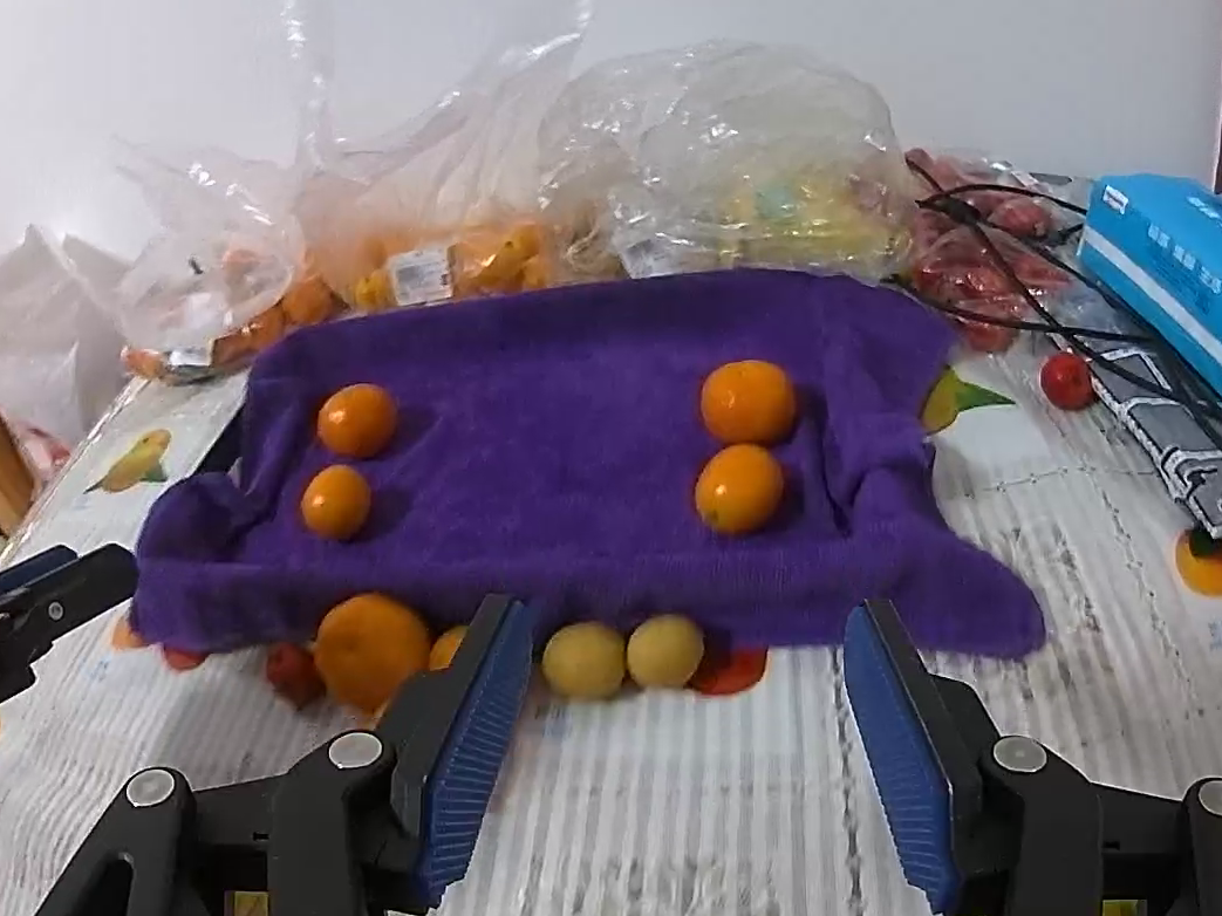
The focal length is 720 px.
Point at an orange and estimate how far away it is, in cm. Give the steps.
Position in the image: (742, 485)
Opposite edges: (706, 523), (772, 457)
Span in the image = √((772 − 706)² + (523 − 457)²) = 93 px
Real span ≈ 3.5 cm
Depth = focal length × real span ÷ span in the image = 720 × 3.5 ÷ 93 = 27.1 cm
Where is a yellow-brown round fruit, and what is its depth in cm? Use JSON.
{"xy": [586, 660], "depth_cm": 22.5}
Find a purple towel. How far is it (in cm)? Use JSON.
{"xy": [546, 453], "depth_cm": 33.3}
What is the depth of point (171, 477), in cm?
37.0
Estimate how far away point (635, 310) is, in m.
0.39
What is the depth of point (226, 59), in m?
0.46
